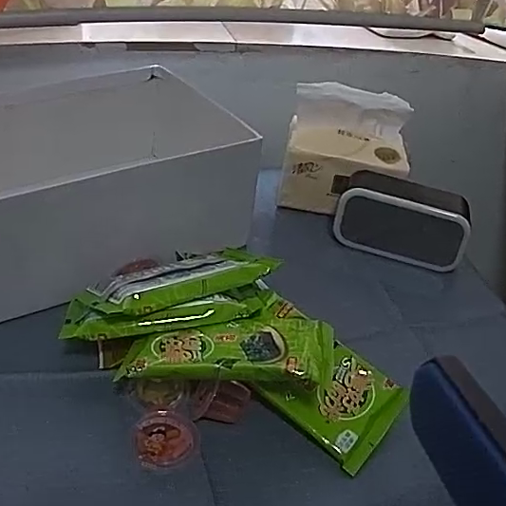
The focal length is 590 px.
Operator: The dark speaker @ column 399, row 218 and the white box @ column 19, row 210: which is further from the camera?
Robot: dark speaker
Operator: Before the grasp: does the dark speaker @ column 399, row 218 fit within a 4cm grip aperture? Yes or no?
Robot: no
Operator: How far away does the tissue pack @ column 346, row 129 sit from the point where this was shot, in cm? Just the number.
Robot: 61.5
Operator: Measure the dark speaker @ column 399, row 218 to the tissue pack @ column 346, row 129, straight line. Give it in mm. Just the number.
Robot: 121
